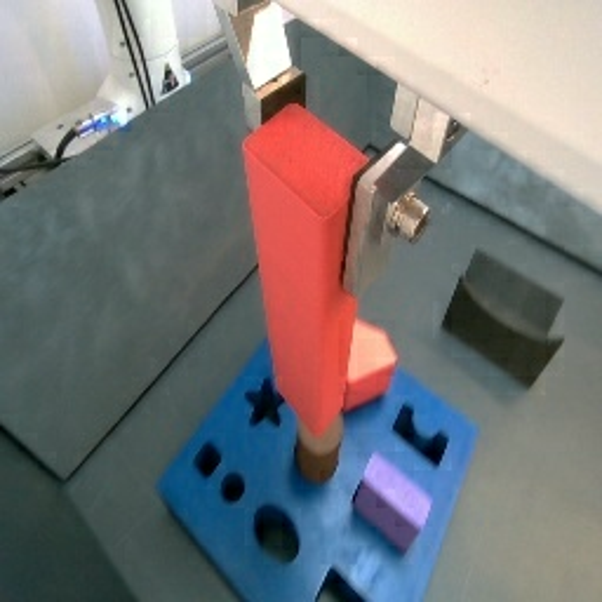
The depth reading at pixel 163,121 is 47 centimetres.
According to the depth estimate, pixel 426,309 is 52 centimetres from the camera.
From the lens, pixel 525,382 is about 46 centimetres away.
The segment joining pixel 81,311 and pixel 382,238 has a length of 39 centimetres.
